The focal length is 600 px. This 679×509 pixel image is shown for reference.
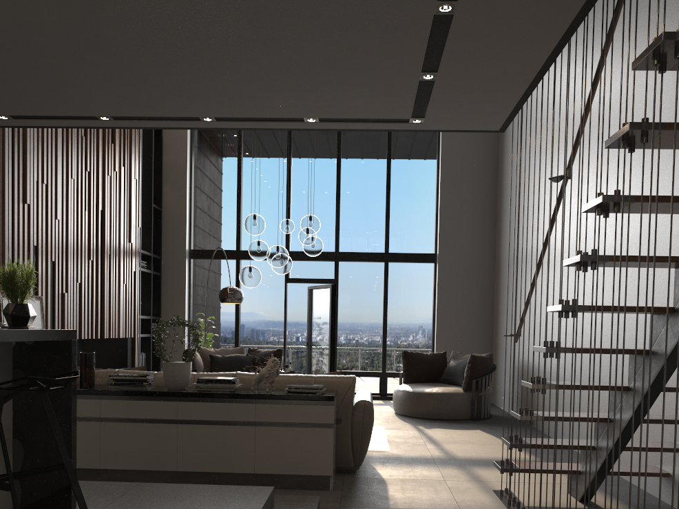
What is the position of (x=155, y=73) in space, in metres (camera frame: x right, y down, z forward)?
(-1.07, -1.04, 3.73)

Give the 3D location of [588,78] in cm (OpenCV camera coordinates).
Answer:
(248, -172, 634)

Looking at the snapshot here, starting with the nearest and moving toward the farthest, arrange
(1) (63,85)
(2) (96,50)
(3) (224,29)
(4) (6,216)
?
(3) (224,29)
(2) (96,50)
(1) (63,85)
(4) (6,216)

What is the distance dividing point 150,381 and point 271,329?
597 cm

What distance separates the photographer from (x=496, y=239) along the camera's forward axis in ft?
33.4

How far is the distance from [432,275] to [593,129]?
15.6 feet

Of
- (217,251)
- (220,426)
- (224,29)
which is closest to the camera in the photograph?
(224,29)

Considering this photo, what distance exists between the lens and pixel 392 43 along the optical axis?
329 cm

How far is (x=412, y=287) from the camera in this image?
413 inches

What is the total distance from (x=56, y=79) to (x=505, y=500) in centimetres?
398

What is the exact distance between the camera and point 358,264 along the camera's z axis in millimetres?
10571

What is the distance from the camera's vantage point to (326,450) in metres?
4.22

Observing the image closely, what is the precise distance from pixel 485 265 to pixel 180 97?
713 centimetres

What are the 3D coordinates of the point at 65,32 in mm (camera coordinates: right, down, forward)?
(-1377, -1101, 3261)

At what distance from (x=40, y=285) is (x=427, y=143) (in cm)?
683

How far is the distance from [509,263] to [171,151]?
19.4 ft

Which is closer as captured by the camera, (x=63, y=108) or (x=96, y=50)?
(x=96, y=50)

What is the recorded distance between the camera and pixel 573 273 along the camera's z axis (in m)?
6.32

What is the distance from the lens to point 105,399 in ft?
14.3

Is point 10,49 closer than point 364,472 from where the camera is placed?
Yes

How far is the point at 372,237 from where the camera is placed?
10622 millimetres

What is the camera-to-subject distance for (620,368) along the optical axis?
5.00 metres

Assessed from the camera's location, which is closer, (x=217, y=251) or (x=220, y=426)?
(x=220, y=426)
